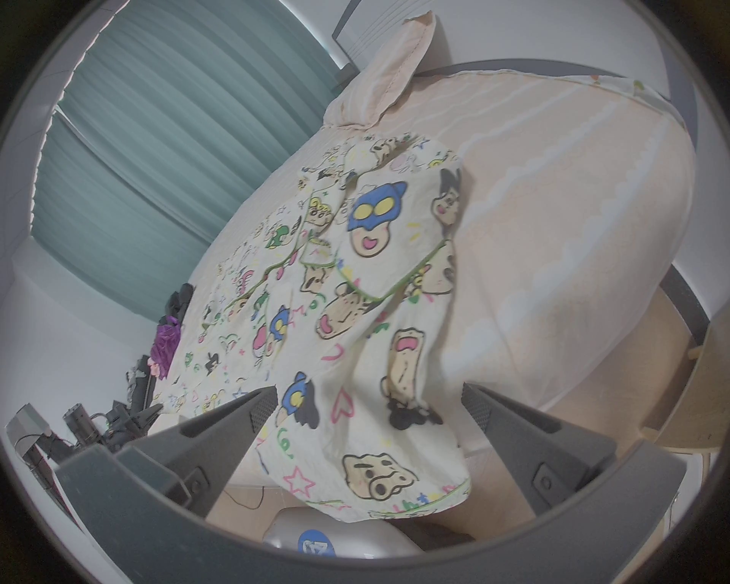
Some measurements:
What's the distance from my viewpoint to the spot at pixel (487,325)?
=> Around 0.095 metres.
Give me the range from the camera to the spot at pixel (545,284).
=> I'd estimate 0.088 metres.
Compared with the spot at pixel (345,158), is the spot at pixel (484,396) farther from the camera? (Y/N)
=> N.
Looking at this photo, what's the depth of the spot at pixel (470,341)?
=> The camera is 0.096 metres from the spot at pixel (470,341).
